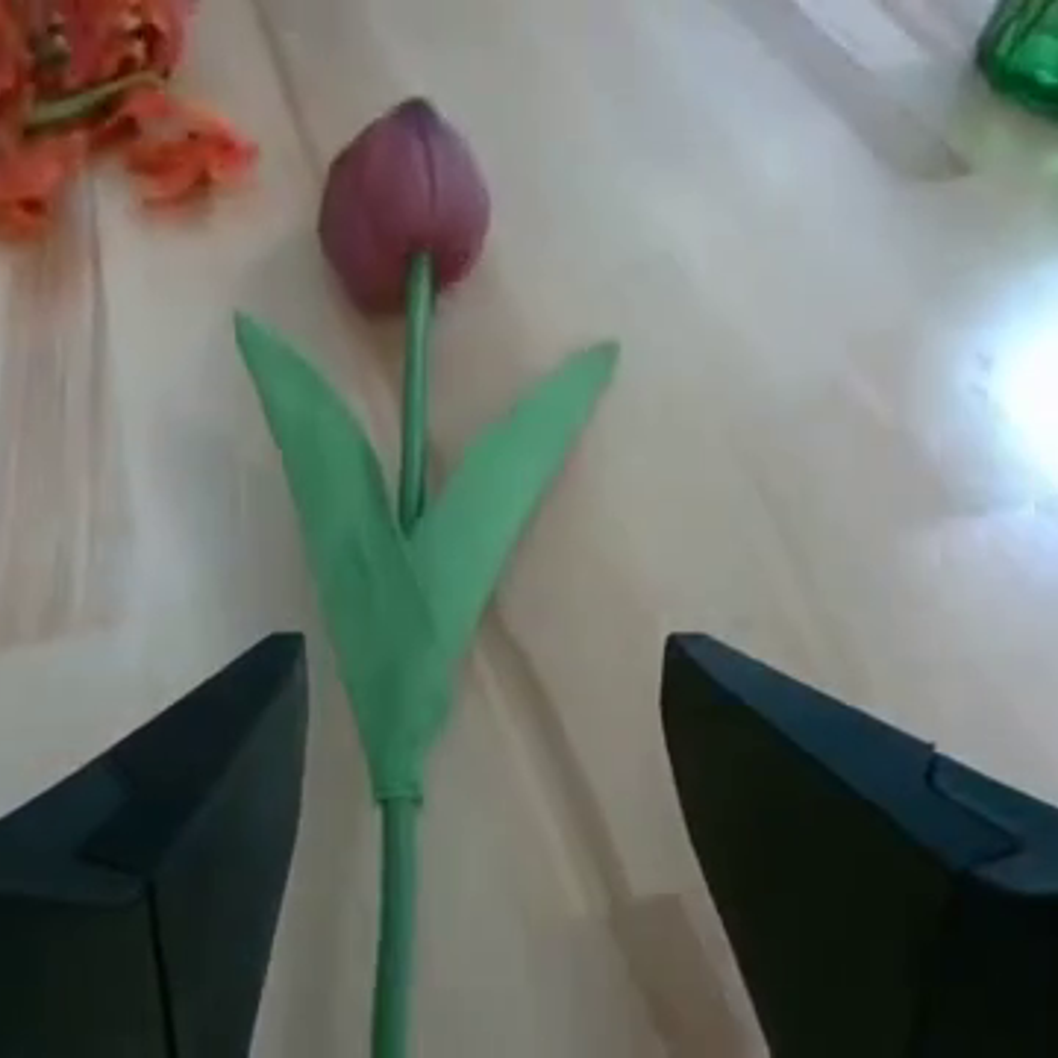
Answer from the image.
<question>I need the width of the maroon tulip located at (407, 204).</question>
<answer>~3.7 centimetres</answer>
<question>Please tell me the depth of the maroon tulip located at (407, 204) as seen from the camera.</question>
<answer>~19.1 centimetres</answer>
